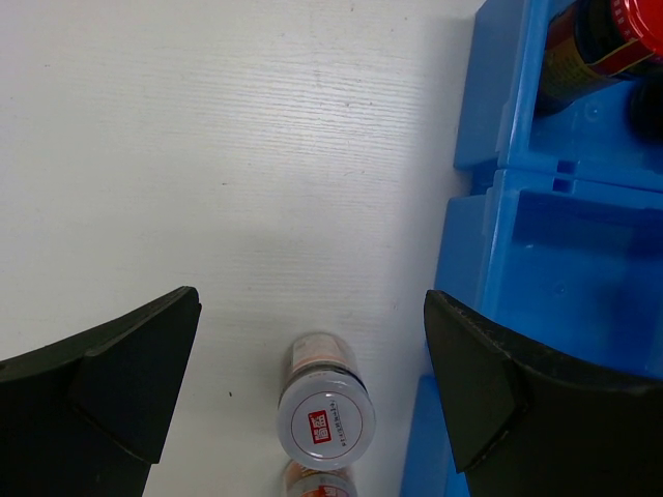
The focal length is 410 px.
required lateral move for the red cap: Right.
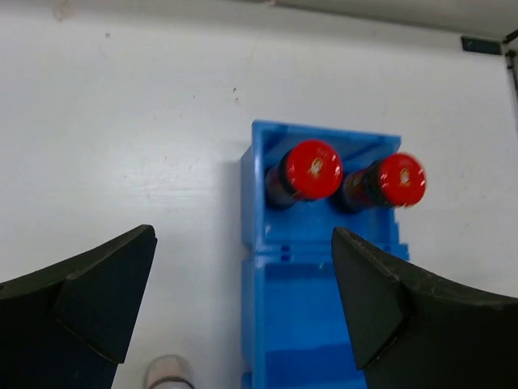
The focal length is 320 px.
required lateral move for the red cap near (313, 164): Right.
